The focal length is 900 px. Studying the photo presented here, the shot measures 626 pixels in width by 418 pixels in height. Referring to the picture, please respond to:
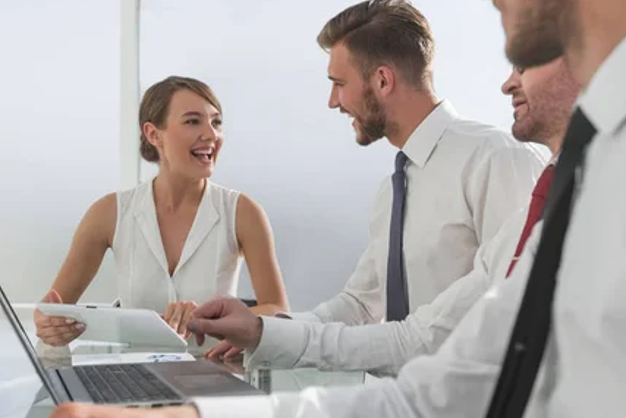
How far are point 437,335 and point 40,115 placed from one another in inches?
145

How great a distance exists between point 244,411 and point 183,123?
274 centimetres

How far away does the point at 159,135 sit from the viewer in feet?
12.3

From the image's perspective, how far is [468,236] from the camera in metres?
2.80

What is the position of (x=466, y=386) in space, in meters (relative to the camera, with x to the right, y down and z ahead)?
(0.20, 0.23, 1.16)

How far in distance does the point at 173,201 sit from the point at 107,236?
291 millimetres

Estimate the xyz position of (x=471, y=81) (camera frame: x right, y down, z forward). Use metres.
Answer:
(0.88, -0.71, 4.98)

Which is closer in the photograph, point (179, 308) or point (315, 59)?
point (179, 308)

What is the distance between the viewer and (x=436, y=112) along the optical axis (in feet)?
9.88

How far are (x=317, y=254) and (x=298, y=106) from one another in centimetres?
86

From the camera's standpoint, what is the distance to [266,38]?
16.8ft

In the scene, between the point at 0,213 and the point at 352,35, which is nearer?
the point at 352,35

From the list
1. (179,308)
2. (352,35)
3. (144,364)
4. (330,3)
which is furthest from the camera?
(330,3)

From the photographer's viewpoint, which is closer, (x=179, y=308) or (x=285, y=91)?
(x=179, y=308)

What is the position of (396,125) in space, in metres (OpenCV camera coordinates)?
(0.29, -0.29, 3.10)

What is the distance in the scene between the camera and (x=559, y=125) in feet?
6.94

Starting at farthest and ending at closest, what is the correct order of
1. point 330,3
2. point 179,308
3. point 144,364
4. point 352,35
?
point 330,3, point 352,35, point 179,308, point 144,364

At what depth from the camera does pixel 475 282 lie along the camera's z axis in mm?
2114

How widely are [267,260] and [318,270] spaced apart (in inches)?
70.1

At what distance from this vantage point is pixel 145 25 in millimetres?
5156

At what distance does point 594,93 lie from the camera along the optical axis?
92 centimetres

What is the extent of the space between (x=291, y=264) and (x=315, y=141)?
0.73 metres

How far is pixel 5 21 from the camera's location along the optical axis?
519 cm
